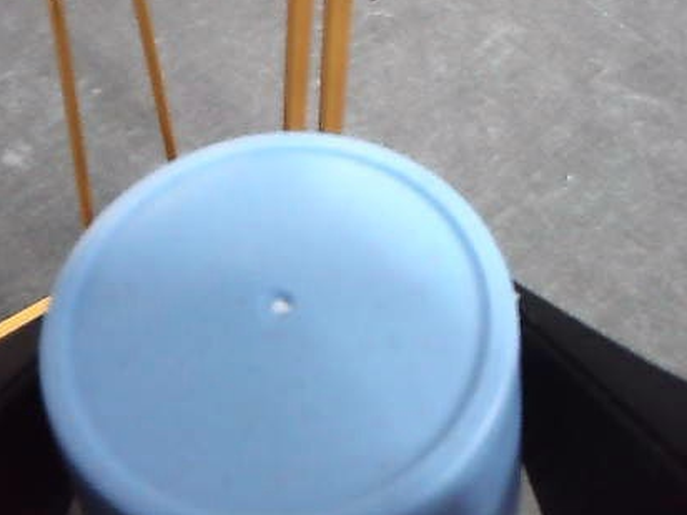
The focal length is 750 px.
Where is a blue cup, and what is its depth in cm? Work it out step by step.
Position in the image: (281, 339)
Endpoints: (42, 340), (518, 340)
Size in the image = 518 - 42 = 476 px
Actual size: about 5.3 cm
Depth = focal length * actual size / size in the image = 750 * 5.3 / 476 = 8.4 cm
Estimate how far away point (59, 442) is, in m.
0.079
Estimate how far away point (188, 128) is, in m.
0.322
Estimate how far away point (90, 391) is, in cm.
8.1
